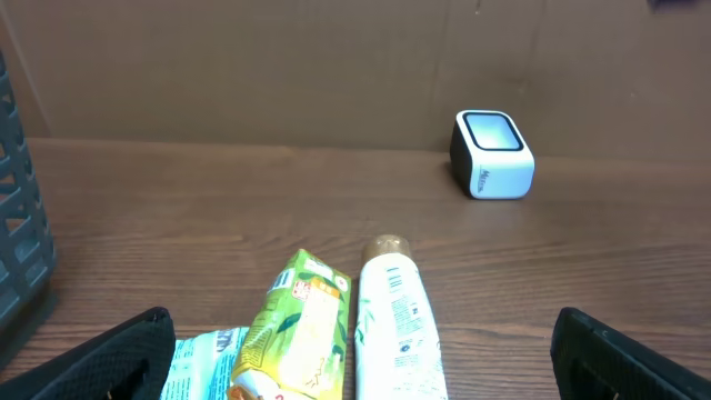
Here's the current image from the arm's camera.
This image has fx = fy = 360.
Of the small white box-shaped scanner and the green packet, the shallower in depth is the green packet.
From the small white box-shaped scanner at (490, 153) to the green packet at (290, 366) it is 37.5 cm.
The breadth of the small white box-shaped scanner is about 11.0 cm.
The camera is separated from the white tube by 23.6 cm.
